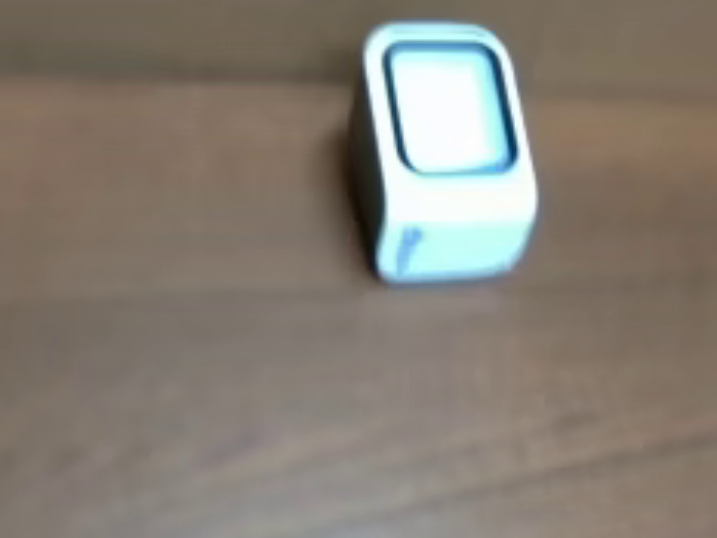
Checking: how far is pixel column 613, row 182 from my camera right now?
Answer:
Approx. 66.7 cm.
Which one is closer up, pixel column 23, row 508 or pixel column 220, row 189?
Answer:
Pixel column 23, row 508.
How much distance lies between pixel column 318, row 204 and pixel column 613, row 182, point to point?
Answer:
Approx. 20.5 cm.
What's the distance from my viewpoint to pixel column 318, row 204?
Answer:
Approx. 59.9 cm.
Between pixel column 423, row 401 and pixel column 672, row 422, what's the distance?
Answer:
Approx. 14.5 cm.
